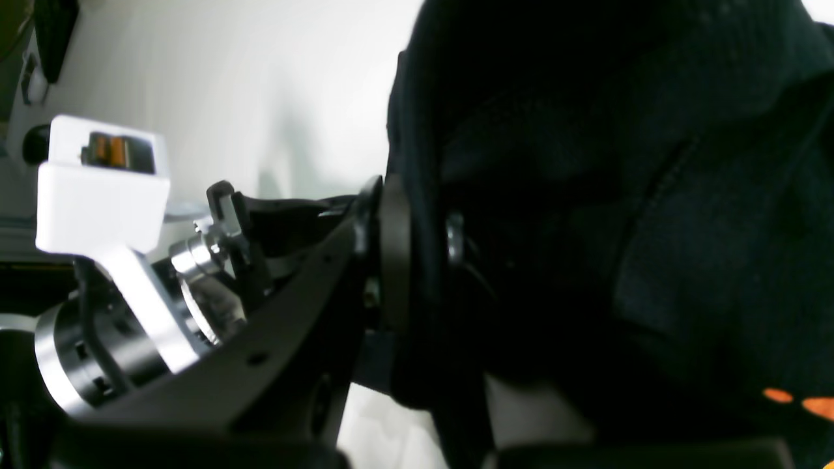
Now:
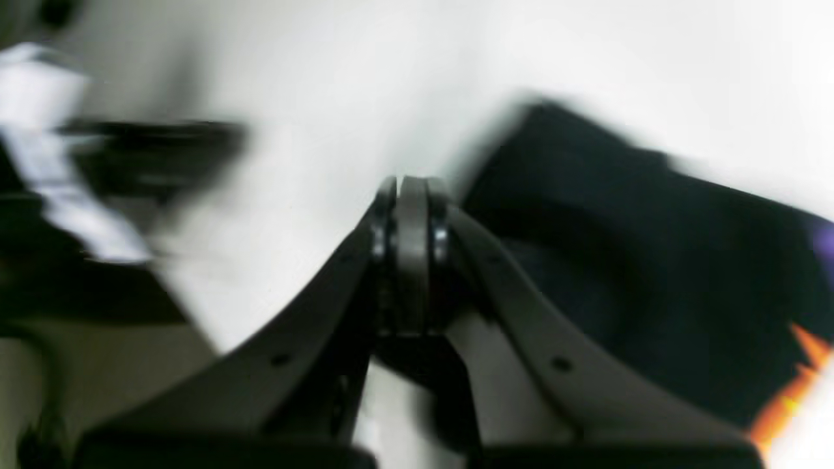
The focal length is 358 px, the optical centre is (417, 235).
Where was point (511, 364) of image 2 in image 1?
on the gripper
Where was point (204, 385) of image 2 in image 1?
on the gripper
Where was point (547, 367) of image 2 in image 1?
on the gripper
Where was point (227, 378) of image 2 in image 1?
on the gripper
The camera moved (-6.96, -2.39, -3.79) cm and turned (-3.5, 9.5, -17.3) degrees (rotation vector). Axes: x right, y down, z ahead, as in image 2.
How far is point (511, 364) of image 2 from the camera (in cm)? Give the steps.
Match in image 1: it moves with the camera, so can't triangulate
Depth ≈ 6.2 cm
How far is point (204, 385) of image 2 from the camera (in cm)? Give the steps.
Match in image 1: it moves with the camera, so can't triangulate
Depth ≈ 5.2 cm
